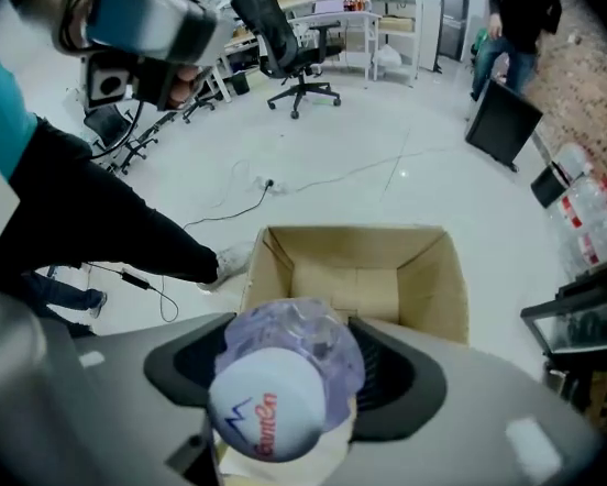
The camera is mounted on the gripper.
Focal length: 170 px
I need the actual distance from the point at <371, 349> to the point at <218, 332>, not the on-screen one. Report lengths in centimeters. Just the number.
8.4
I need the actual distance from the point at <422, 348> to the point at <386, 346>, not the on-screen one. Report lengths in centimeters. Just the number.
1.6
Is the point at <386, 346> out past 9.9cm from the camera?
No
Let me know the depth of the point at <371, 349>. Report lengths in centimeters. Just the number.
7.9
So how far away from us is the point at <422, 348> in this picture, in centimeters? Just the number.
5.9
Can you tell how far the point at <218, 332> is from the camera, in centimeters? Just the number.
8.0
